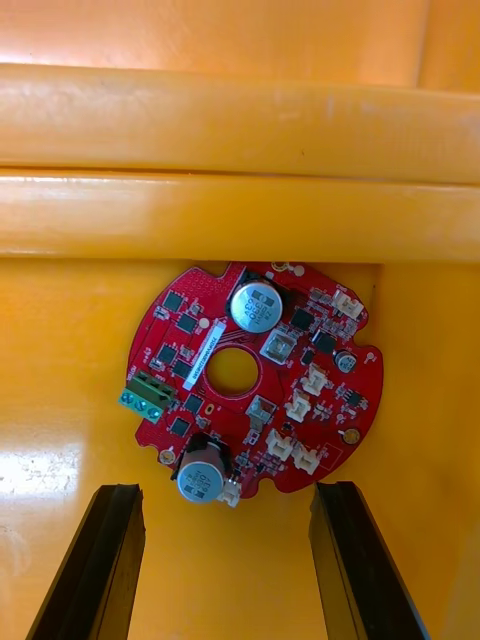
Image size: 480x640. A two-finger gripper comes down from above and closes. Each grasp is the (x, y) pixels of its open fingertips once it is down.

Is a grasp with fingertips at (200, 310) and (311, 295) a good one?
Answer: Yes

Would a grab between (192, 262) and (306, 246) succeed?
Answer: No

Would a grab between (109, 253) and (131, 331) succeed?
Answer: No

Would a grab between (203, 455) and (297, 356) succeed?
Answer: No

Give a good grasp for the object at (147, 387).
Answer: [[131, 428], [170, 354]]

